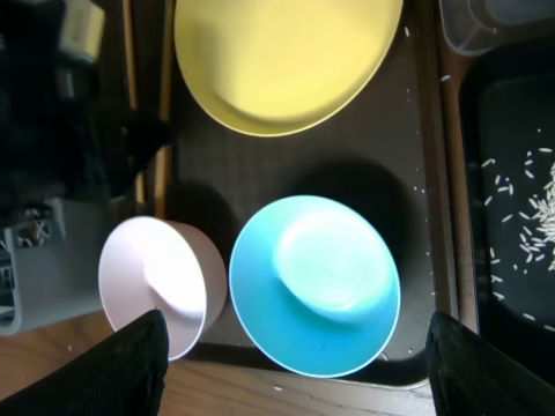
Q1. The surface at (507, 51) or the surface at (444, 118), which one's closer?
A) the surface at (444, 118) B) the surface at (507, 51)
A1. B) the surface at (507, 51)

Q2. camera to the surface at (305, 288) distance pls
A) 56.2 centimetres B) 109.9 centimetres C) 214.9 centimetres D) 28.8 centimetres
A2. D) 28.8 centimetres

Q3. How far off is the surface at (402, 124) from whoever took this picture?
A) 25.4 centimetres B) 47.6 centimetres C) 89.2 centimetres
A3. A) 25.4 centimetres

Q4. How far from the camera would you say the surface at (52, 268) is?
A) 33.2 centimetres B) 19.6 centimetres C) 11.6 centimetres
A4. A) 33.2 centimetres

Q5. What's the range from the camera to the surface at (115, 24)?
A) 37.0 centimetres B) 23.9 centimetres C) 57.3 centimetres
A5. A) 37.0 centimetres

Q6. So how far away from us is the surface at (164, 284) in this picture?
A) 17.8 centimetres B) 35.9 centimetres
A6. B) 35.9 centimetres

